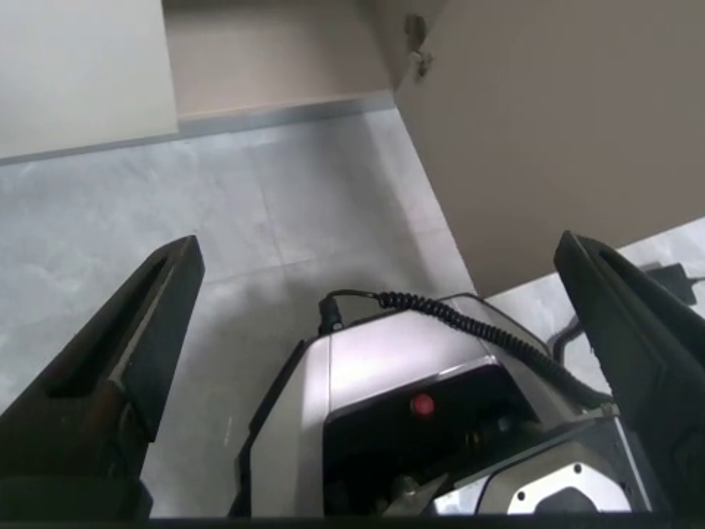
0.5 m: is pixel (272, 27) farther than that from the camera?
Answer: Yes.
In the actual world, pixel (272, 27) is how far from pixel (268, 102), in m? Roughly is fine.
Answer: 0.14 m.
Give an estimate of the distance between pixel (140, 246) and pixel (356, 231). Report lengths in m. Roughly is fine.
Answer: 0.36 m.
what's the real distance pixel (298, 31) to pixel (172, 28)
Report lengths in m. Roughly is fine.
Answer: 0.20 m.
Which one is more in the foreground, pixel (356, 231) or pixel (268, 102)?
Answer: Pixel (268, 102).
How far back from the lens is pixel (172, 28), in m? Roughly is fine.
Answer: 0.72 m.
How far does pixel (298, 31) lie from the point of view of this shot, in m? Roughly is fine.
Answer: 0.78 m.
